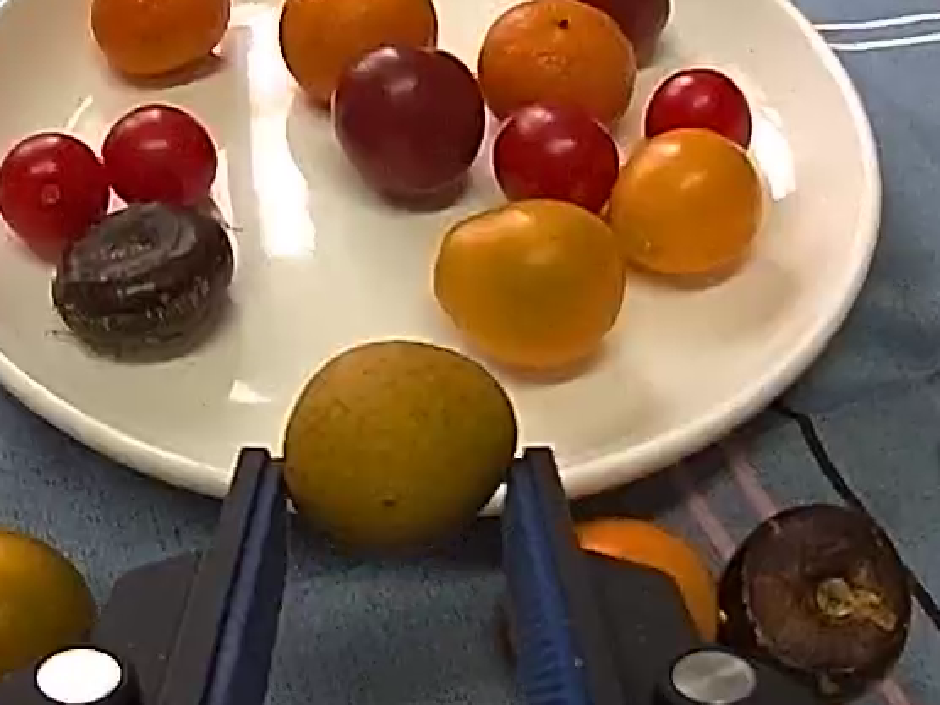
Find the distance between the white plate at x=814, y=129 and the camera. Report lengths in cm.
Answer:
About 27.1 cm.
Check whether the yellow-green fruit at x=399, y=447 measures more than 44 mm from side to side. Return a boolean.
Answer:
False
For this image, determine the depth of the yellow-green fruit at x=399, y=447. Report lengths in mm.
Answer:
About 111 mm.
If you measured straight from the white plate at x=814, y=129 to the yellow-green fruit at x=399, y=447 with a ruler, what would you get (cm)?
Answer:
About 20.4 cm.
